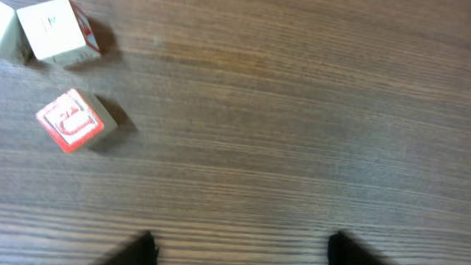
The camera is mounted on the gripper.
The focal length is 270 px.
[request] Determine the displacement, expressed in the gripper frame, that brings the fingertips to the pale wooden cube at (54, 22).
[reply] About 0.115 m to the left, 0.069 m up and 0.108 m forward.
